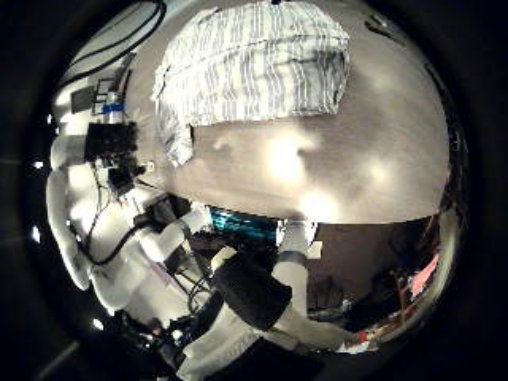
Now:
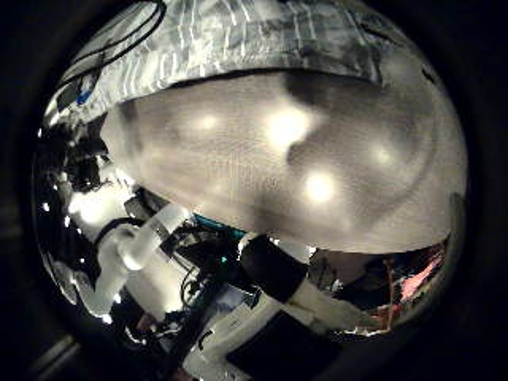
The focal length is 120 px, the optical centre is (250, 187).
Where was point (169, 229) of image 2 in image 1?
[192, 229]
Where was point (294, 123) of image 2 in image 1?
[289, 146]
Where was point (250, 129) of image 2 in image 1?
[268, 149]
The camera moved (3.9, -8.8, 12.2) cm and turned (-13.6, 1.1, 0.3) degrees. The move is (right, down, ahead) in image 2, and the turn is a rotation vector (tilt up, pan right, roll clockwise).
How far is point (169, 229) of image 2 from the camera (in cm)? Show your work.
In image 1: (192, 229)
Lens distortion: too large to triangulate
Depth by eye ≈ 38.6 cm
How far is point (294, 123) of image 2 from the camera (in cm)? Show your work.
In image 1: (289, 146)
Lens distortion: too large to triangulate
Depth by eye ≈ 10.5 cm
